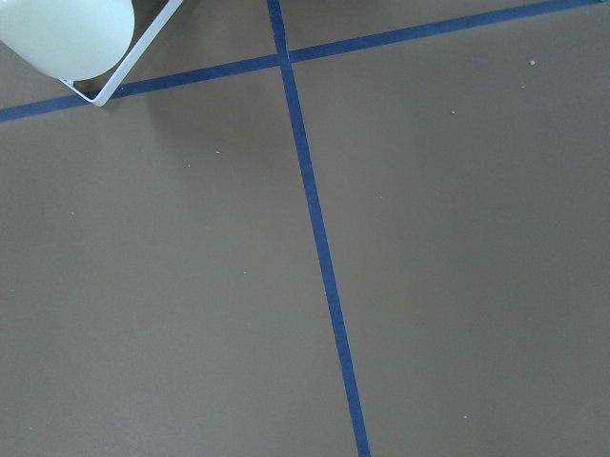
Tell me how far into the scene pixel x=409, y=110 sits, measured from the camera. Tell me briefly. Somewhere near 0.359 meters.
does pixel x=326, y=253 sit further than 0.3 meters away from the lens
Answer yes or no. Yes
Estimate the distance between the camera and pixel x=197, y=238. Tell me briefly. Around 0.359 meters.
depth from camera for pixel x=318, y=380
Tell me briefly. 0.365 meters.
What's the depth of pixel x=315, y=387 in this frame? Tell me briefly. 0.365 meters from the camera.
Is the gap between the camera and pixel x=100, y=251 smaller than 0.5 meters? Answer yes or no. Yes
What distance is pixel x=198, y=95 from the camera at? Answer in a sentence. The depth is 0.356 meters.
